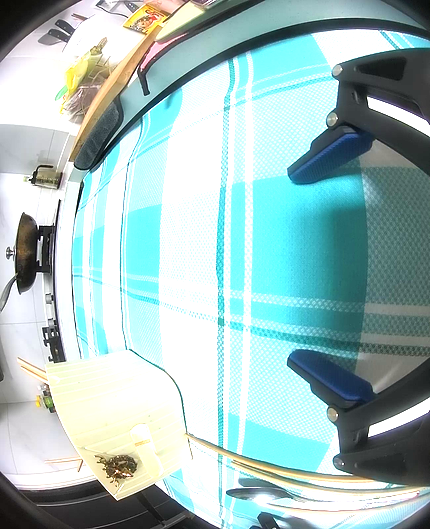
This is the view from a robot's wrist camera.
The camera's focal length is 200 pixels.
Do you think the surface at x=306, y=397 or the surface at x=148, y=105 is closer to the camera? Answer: The surface at x=306, y=397
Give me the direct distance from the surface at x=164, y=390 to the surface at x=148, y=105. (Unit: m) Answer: About 0.365 m
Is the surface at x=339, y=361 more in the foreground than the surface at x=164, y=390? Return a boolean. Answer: True
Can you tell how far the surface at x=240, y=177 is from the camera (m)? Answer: About 0.130 m
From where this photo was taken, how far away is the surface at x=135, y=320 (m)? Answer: About 0.217 m
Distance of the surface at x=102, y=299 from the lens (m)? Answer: About 0.294 m
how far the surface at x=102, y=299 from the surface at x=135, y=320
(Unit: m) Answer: About 0.130 m
